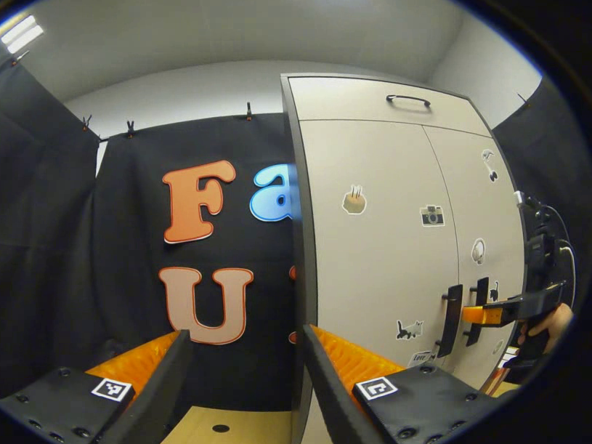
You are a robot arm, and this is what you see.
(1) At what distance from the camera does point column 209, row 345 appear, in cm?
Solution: 68.2 cm.
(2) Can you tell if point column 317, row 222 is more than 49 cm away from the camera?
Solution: No.
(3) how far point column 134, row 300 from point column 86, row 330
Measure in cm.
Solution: Roughly 23.8 cm in a straight line.
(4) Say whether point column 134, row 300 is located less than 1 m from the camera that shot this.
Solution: Yes.
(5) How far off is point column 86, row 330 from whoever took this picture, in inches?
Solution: I'd say 16.5 in.
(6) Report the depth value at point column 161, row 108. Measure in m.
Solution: Depth: 1.462 m.
